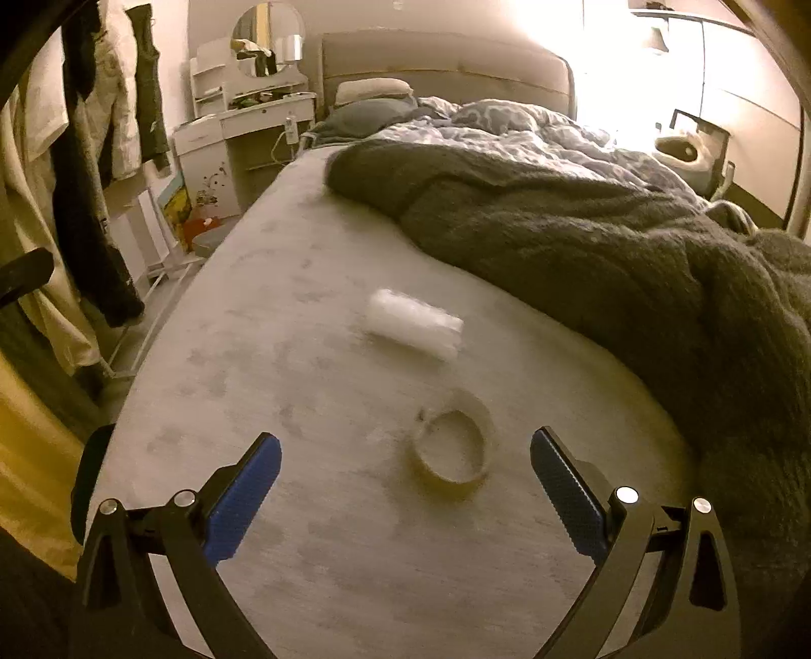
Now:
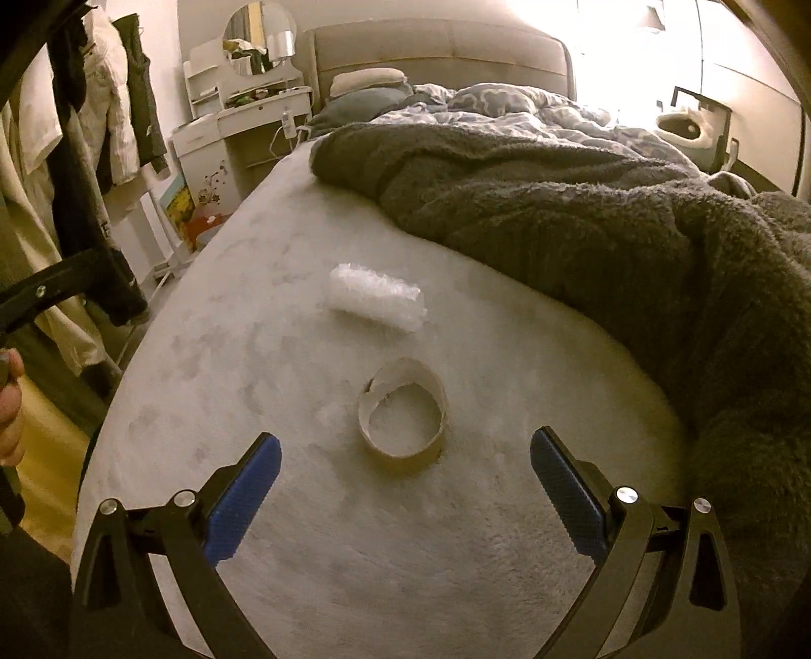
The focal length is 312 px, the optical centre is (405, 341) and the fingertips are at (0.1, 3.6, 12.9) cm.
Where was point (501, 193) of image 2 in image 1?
[528, 226]
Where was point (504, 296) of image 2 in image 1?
[532, 327]
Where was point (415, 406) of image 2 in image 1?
[459, 432]
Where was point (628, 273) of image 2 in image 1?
[647, 313]
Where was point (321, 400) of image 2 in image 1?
[366, 425]
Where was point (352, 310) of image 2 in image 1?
[390, 336]
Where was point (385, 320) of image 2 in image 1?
[425, 347]
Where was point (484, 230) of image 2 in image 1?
[512, 262]
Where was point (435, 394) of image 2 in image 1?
[477, 421]
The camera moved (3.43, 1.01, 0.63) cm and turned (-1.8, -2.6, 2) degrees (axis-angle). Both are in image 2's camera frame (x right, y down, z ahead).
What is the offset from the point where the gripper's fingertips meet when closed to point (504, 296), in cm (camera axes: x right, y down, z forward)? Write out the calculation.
In image 1: (532, 327)
Lens distortion: too large to triangulate
Estimated depth ≈ 21.7 cm
Right of the camera ≈ 7.1 cm
Down from the camera ≈ -3.3 cm
From the fingertips = (right, down, depth) - fingertips = (7.1, -3.3, 21.7) - (0.1, 3.6, 12.9) = (7.0, -6.9, 8.8) cm
Between the fingers? no
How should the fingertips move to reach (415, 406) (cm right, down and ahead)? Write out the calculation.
In image 1: (459, 432)
Lens distortion: small
With the camera's turn undone = (459, 432) rotated by (1.8, 2.6, -2) degrees = (476, 420)
Parallax in x = 476 - 415 = 61 px
Pixels from centre = 476 - 405 = 71 px
Depth = (focal length · move right - pixels from centre · move ahead) / parallax = (312 · 3.43 - 71 · 0.63) / 61 = (1070.16 - 44.73) / 61 = 1025.43 / 61 = 16.8 cm
Right of the camera = (x - centre x) · depth / focal length = (415 - 405) · 16.8 / 312 = 0.5 cm
Down from the camera = (y - centre y) · depth / focal length = (406 - 341) · 16.8 / 312 = 3.5 cm
From the fingertips = (right, down, depth) - fingertips = (0.5, 3.5, 16.8) - (0.1, 3.6, 12.9) = (0.4, -0.1, 3.9) cm
Between the fingers? no
